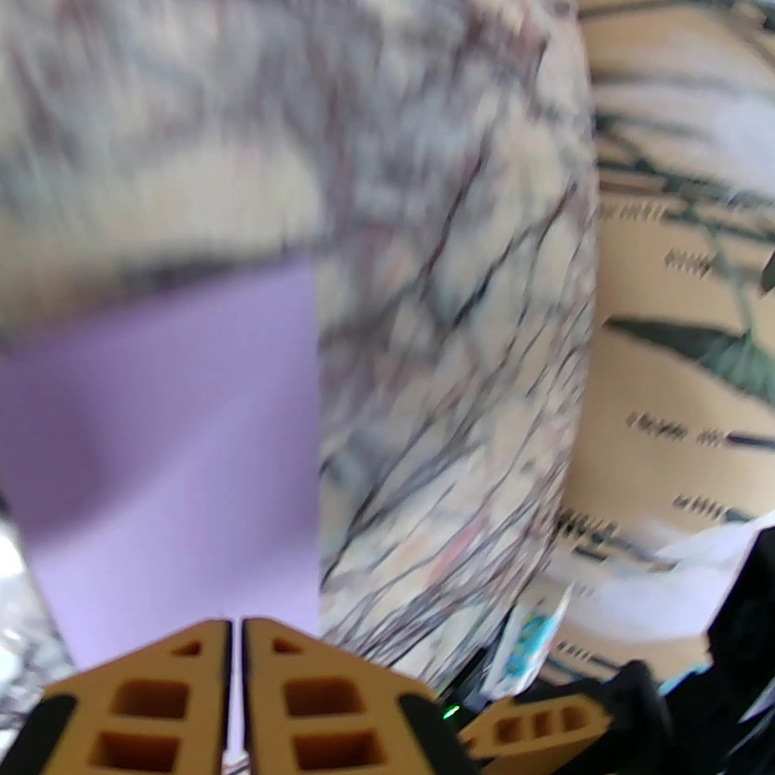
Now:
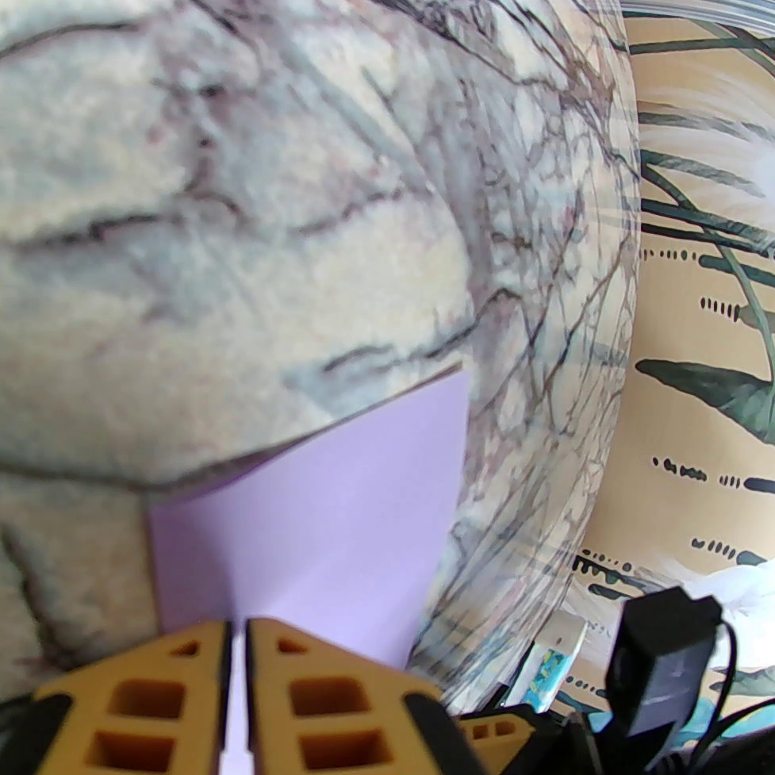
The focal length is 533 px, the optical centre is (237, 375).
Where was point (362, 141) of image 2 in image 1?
[183, 92]
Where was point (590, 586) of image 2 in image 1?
[575, 548]
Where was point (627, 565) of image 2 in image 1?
[611, 526]
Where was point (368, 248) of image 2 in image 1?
[194, 172]
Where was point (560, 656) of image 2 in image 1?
[541, 617]
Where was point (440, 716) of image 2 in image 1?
on the gripper
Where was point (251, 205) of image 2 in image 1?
[79, 144]
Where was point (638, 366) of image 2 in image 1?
[607, 322]
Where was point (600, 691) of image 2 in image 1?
[595, 656]
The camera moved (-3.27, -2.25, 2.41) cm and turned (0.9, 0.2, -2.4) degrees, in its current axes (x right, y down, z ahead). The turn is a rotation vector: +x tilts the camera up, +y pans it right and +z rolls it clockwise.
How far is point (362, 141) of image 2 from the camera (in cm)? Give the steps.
In image 1: (183, 92)
Lens distortion: too large to triangulate
Depth ≈ 8.7 cm
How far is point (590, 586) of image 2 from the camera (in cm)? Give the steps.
In image 1: (575, 548)
Lens distortion: too large to triangulate
Depth ≈ 53.1 cm
